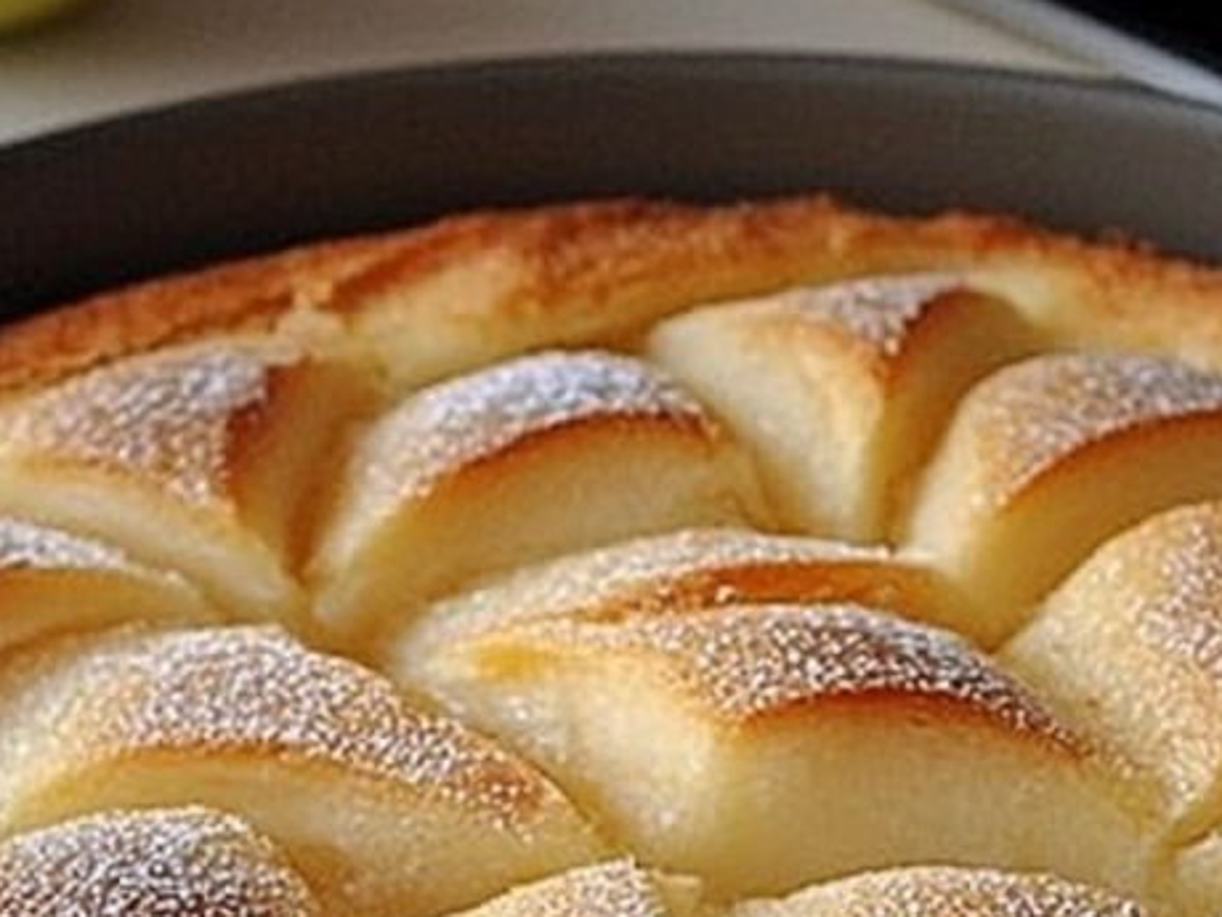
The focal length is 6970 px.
What's the camera's distance to the apple slice located at (798, 745)? Measure in centimetres. Round it. Format: JSON

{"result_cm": 71}

Judge whether the spot at pixel (1117, 277) lies more than 50 cm away from the camera. Format: JSON

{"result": true}

distance from the spot at pixel (636, 176) to the apple slice located at (798, 745)? Measure in centimetres. Round it. Format: JSON

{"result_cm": 17}

Give me the depth of the spot at pixel (1050, 410). Measure in centimetres. Round it. Format: JSON

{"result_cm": 78}

What's the distance to the spot at pixel (636, 176) from the camera position? Measure in centimetres. Round it. Format: JSON

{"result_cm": 86}

How far back from the lens is the spot at pixel (1042, 277)? Measure in centimetres. Round it. Format: JSON

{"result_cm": 83}

The spot at pixel (1042, 277) from the spot at pixel (1050, 410), distance? Measure in centimetres. Round it. Format: JSON

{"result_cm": 5}

